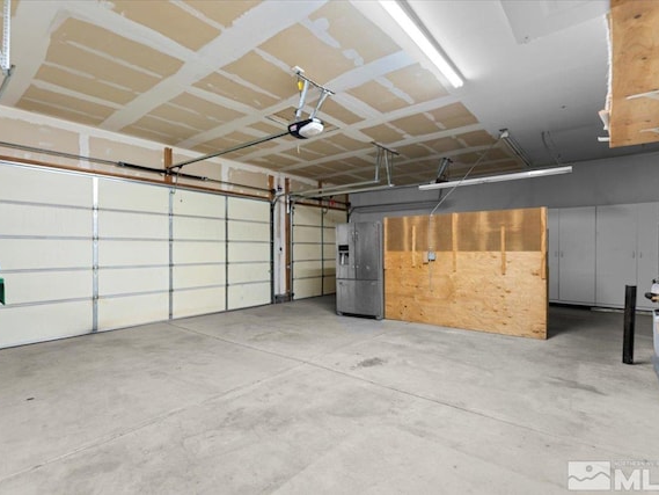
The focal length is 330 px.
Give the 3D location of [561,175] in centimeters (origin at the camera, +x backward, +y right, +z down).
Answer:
(-774, 531, -165)

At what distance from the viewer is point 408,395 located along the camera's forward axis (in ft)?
9.70

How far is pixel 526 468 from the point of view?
78.2 inches

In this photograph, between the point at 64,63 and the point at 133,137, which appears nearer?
the point at 64,63

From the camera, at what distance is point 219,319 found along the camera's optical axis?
6320 millimetres

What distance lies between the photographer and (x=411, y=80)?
3833 millimetres

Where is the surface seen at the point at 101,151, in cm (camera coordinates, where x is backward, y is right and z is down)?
(-526, -377, -159)

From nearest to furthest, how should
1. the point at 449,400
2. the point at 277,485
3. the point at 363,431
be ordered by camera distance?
the point at 277,485, the point at 363,431, the point at 449,400

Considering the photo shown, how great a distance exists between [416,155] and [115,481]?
6868 millimetres

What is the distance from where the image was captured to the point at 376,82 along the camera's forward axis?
12.7 feet

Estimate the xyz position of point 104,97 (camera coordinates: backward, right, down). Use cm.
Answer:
(-410, -289, -192)

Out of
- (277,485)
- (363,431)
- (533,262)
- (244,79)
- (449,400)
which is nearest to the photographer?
(277,485)

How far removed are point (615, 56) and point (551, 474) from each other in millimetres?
2295

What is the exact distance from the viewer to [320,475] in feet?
6.25

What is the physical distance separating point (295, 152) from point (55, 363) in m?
5.08

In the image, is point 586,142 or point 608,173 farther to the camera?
point 608,173

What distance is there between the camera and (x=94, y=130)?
5.15 metres

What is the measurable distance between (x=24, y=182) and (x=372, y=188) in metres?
5.89

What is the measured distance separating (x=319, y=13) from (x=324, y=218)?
23.9ft

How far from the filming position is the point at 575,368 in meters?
3.69

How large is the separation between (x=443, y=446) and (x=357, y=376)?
1293 millimetres

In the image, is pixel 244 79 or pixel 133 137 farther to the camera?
pixel 133 137

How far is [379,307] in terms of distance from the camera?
246 inches
